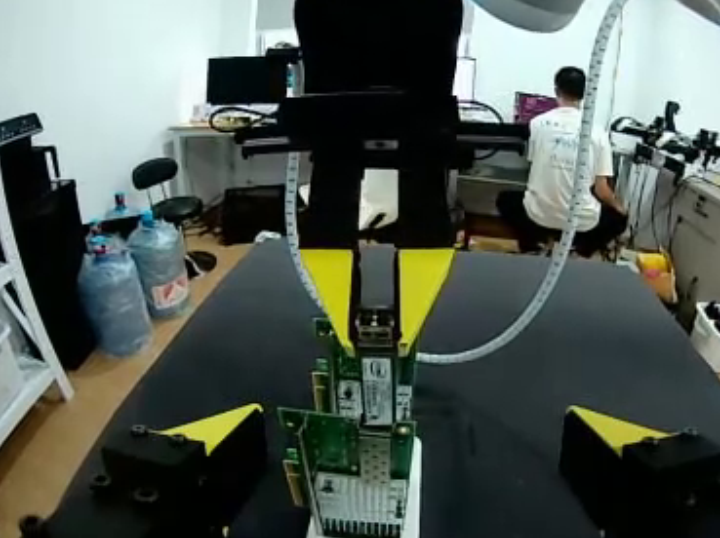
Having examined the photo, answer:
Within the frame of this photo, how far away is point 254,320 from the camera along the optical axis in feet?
1.652

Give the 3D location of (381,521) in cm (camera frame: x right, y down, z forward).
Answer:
(0.8, 15.1, 21.2)

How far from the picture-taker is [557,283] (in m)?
0.591

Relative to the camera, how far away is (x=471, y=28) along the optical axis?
2.478 meters

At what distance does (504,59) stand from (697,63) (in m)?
1.557

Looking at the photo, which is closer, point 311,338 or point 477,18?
point 311,338

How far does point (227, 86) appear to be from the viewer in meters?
2.654

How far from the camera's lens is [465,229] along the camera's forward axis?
2464 millimetres

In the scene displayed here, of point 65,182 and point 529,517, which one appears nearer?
point 529,517

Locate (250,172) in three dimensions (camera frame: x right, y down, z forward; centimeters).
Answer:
(-86.2, -74.1, 306.4)

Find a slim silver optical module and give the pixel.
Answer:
(377,308)

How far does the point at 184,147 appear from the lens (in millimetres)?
2657

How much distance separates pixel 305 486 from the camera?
202mm

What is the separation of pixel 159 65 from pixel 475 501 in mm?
2792

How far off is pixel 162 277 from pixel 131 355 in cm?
37.7

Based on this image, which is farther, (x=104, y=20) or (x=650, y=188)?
(x=650, y=188)

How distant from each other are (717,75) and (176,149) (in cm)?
403.0

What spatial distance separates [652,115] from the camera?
2.310 metres
